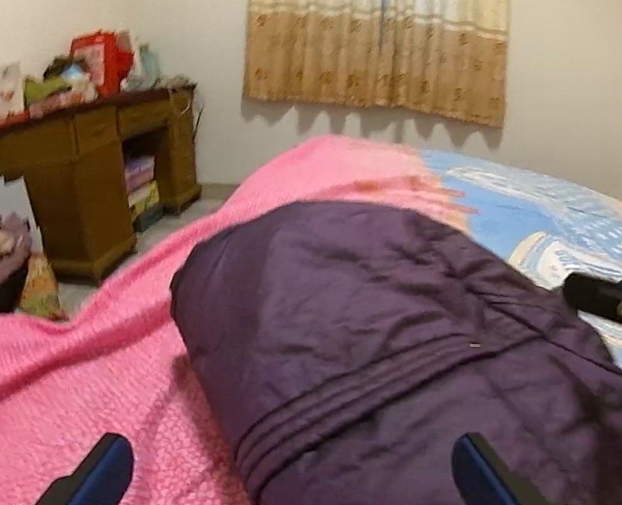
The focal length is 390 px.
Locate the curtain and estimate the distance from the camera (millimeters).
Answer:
(376, 27), 1829 millimeters

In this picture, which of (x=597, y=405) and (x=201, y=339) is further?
(x=201, y=339)

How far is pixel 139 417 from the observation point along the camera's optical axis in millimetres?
222

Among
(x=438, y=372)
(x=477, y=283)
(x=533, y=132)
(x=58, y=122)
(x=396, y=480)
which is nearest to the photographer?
(x=396, y=480)

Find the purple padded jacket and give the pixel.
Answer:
(394,352)

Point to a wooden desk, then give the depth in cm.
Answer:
(93, 195), 133.5 cm

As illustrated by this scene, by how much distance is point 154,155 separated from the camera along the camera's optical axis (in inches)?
74.85

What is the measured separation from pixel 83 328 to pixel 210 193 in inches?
85.95

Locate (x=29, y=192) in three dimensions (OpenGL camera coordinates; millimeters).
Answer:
(-1123, 307, -1257)

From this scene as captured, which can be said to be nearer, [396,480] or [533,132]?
[396,480]

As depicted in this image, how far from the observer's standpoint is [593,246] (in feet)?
2.144

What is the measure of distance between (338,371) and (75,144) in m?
1.420

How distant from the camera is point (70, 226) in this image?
1304mm

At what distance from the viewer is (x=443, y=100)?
1.941 m

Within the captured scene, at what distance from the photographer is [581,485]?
0.093 metres

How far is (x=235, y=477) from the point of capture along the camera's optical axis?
0.634 feet

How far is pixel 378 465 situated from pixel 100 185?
5.082ft

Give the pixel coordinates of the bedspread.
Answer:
(50, 401)

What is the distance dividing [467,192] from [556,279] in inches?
15.63

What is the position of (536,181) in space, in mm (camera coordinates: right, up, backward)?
(782, 285, -1177)

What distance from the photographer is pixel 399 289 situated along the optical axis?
188 mm
